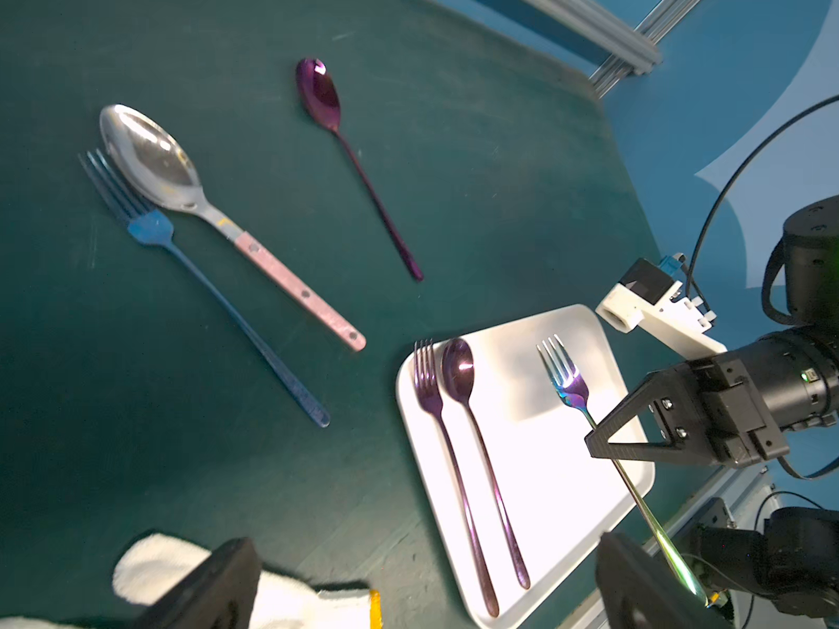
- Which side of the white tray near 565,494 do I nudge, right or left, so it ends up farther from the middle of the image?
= left
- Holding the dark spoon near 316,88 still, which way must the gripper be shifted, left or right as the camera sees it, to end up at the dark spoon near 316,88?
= left
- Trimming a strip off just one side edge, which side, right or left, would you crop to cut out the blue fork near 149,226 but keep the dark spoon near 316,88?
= left
